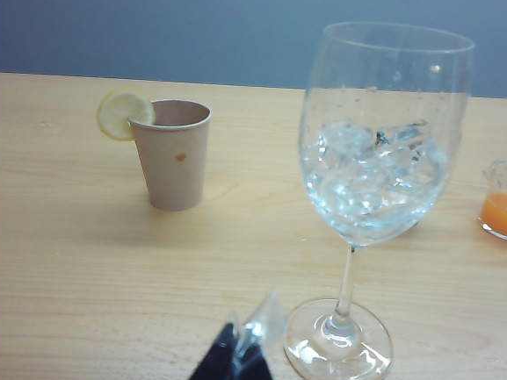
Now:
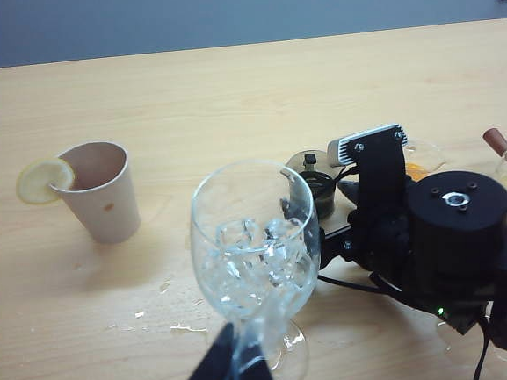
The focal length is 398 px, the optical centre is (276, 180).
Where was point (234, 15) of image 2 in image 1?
hidden
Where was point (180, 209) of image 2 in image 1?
[246, 194]
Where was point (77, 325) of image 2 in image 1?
[118, 275]
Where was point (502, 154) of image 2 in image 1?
out of view
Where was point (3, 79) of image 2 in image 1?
[89, 81]
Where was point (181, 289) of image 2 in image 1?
[241, 261]
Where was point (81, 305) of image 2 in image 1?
[126, 258]
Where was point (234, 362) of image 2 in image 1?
on the gripper
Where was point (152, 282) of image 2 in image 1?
[209, 250]
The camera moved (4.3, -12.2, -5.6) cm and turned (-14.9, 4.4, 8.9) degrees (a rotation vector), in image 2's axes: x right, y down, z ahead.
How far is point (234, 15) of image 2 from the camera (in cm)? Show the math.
Same point in image 1: hidden, so can't triangulate
Estimated depth ≈ 151.5 cm
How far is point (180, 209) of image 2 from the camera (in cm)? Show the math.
Same point in image 1: (246, 194)
Lens distortion: small
Corrected for the turn = (246, 194) rotated by (14.9, -4.4, -8.9) degrees = (208, 96)
Parallax in y = 96 - 209 = -113 px
Pixels from centre = 96 - 180 = -84 px
Depth = (focal length · move down - pixels from centre · move ahead) / parallax = (398 · (-12.2) - (-84) · (-5.6)) / (-113) = (-4855.6 - 470.4) / (-113) = -5326 / (-113) = 47.1 cm
